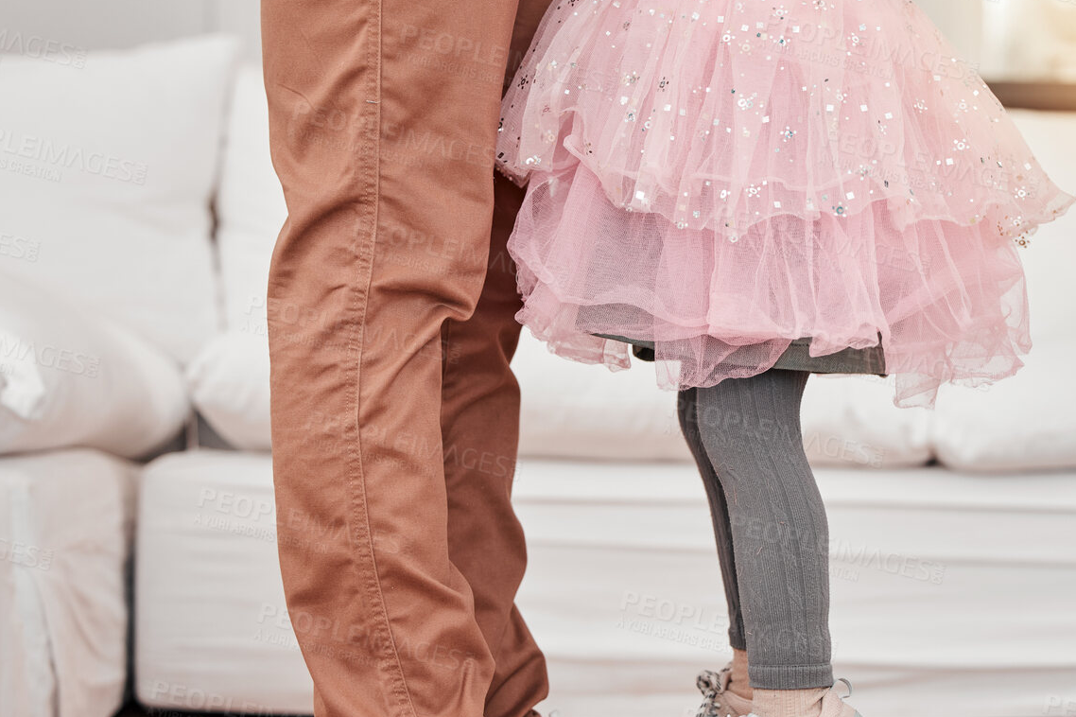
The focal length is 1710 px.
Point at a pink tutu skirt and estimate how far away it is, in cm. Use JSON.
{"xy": [763, 175], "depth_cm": 121.8}
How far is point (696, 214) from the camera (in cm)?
122.3
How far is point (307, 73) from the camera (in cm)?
120.0
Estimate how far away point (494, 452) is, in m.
1.409
